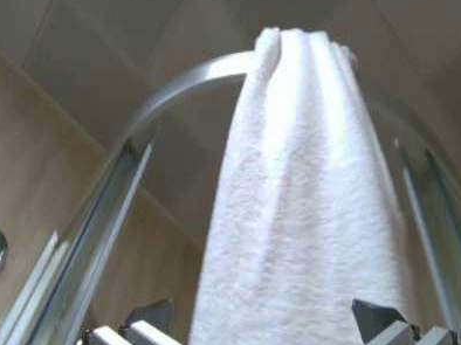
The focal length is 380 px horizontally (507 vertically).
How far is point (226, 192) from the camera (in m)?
0.356
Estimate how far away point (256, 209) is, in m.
0.338
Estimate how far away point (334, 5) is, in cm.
103.7
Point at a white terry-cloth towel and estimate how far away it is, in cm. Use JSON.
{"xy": [305, 232], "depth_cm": 33.0}
